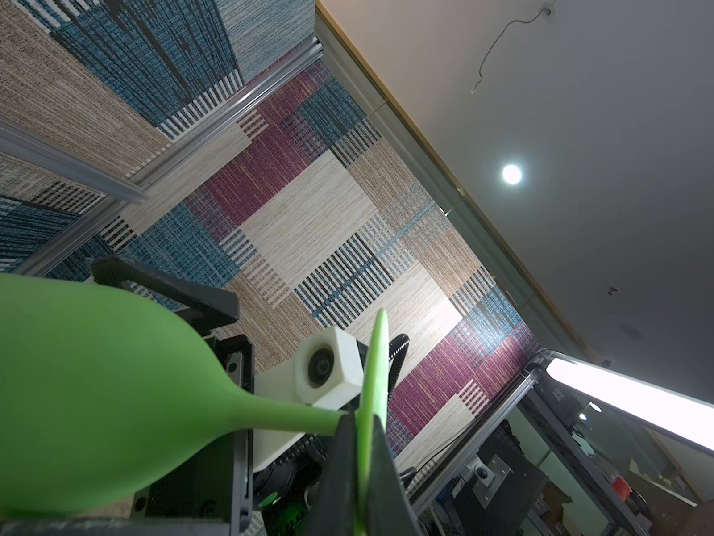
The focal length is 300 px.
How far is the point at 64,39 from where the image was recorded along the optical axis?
0.39 m

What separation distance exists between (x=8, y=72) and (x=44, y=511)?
55.5 cm

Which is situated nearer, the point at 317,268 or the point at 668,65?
the point at 317,268

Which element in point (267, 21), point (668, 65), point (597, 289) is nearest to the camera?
point (267, 21)

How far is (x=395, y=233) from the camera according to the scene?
795 millimetres

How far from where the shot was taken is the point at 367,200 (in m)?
0.79

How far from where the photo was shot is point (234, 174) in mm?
755

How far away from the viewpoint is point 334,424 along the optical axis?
0.10 meters

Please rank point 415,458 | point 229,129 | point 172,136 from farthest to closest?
point 415,458 > point 229,129 > point 172,136

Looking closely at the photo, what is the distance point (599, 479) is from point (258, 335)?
2.66 meters

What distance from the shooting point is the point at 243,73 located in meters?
0.68

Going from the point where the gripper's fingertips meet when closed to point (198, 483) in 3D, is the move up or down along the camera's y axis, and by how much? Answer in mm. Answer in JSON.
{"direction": "down", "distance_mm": 51}

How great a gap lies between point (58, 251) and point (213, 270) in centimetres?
33.2

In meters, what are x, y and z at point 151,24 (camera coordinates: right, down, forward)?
(-0.313, -0.346, 0.450)

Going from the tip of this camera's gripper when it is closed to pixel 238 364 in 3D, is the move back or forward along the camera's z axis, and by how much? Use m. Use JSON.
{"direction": "forward", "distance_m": 0.108}

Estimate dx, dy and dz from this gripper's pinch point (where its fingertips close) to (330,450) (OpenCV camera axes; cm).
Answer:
(-0.8, -0.5, -1.7)

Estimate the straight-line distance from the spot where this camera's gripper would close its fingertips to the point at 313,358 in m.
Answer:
0.08

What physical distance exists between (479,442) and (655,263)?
63.16 inches

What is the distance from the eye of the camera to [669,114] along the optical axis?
1.14m

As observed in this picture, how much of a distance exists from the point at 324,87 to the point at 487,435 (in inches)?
38.49

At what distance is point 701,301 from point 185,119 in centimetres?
241.4

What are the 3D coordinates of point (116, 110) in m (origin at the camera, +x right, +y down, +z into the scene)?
(-0.430, -0.264, 0.535)

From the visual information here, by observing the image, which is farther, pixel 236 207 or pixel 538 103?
pixel 538 103

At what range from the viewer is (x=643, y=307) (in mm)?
1891

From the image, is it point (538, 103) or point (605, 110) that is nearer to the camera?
point (605, 110)

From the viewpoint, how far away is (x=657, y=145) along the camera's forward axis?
1.24m

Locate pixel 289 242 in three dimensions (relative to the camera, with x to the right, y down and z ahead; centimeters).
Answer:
(-17.3, -6.1, 76.7)
